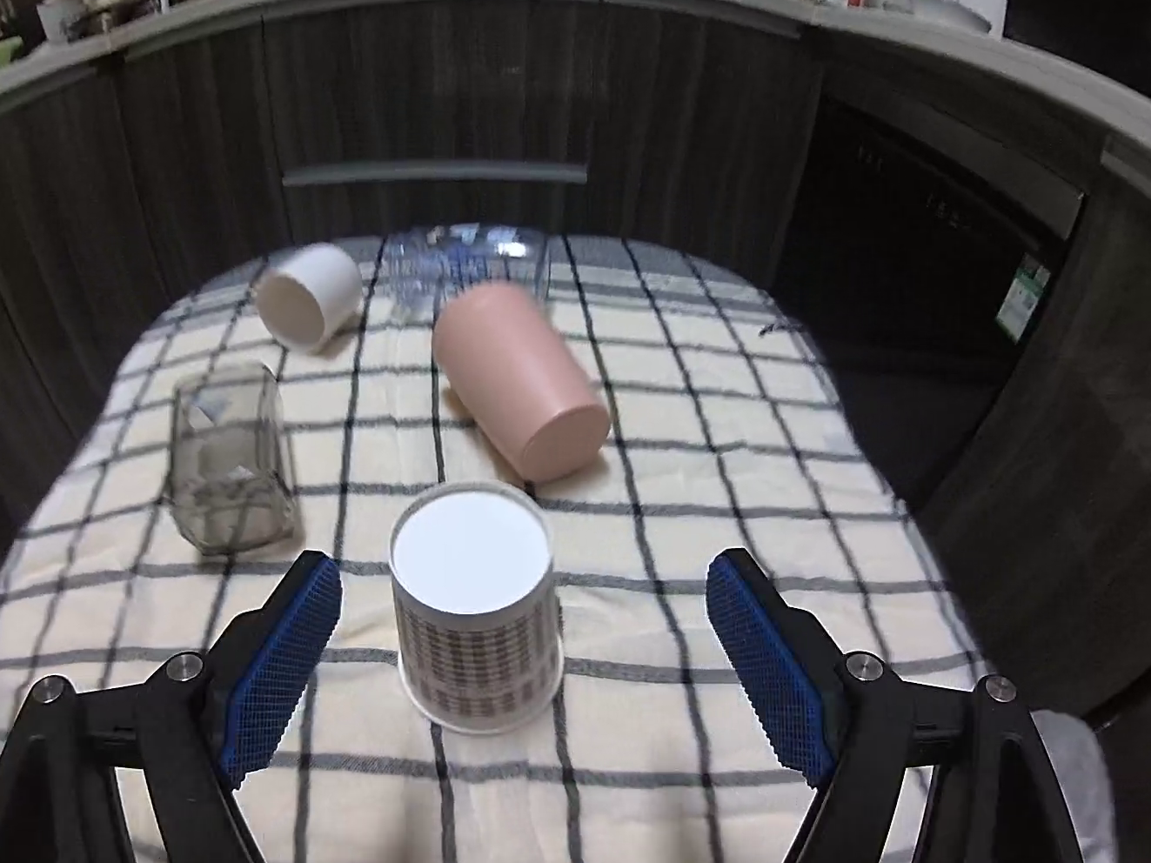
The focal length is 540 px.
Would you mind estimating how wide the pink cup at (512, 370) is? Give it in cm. Roughly 6.6 centimeters.
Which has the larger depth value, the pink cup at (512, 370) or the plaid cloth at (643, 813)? The pink cup.
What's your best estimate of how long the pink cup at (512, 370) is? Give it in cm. Roughly 12.3 centimeters.
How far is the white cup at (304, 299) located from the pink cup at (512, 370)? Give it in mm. Roughly 173 millimeters.
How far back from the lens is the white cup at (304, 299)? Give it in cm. Roughly 35.3 centimeters.
